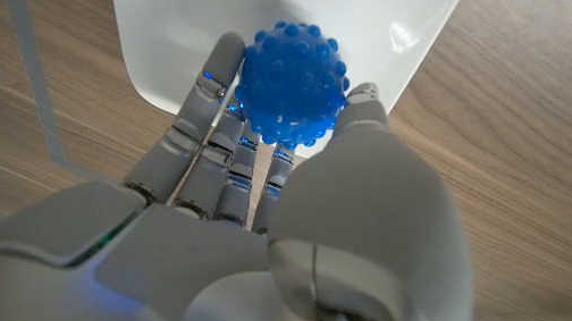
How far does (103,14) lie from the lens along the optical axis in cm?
19.4

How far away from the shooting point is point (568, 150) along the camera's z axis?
0.210 m

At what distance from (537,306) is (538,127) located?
299mm

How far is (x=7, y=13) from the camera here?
20.5cm

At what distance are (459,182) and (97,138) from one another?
38.9 cm

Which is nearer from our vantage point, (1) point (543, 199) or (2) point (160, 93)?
(2) point (160, 93)

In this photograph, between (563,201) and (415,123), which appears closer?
(415,123)

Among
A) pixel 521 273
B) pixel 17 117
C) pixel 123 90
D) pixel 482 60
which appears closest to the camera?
pixel 482 60

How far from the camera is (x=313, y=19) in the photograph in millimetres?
165

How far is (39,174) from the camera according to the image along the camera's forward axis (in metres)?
0.351

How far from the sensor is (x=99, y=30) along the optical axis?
20.3cm

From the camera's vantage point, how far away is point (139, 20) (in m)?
0.172

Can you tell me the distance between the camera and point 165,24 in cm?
17.3

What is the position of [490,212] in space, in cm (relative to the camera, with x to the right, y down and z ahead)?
(20.6, 4.9, 26.3)

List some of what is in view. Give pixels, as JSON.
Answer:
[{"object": "blue stress ball", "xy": [294, 82]}]

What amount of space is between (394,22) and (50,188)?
0.493 meters

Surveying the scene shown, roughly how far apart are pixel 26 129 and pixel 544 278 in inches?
25.62

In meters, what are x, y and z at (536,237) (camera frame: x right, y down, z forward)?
(0.262, 0.075, 0.275)
